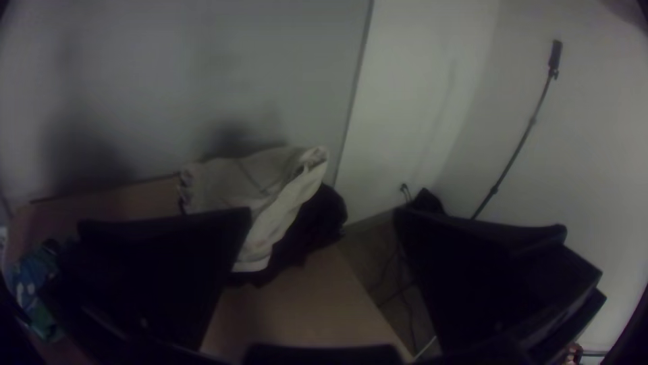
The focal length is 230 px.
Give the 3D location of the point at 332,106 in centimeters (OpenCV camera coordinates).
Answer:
(2.9, -18.0, 85.0)

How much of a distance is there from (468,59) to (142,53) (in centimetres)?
145.2

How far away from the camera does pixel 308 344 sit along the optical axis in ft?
0.995

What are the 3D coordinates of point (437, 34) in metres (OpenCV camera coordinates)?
(0.502, -0.537, 0.848)

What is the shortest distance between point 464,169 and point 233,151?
1.489 metres

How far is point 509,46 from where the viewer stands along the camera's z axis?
927mm

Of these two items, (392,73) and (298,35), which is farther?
(392,73)

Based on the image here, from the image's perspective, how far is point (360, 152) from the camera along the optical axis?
1078 millimetres

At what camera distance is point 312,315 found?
1.158 feet

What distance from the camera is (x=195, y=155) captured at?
70.5cm

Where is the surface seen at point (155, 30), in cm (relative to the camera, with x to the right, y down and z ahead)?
(-44.8, -32.9, 42.4)

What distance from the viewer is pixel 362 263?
1405 millimetres

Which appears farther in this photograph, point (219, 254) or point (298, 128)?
point (298, 128)

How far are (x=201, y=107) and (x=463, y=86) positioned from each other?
1338 mm

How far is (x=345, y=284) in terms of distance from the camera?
16.31 inches

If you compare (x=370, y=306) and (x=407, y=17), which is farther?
(x=407, y=17)

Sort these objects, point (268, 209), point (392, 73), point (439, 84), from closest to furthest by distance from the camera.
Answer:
1. point (268, 209)
2. point (392, 73)
3. point (439, 84)

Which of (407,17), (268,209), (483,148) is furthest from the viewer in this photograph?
(483,148)

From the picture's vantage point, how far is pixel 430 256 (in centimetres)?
7.1

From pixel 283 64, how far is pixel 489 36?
1.241 meters

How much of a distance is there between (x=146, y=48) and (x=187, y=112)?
24.2 centimetres

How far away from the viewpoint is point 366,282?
51.06 inches

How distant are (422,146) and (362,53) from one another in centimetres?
77.4
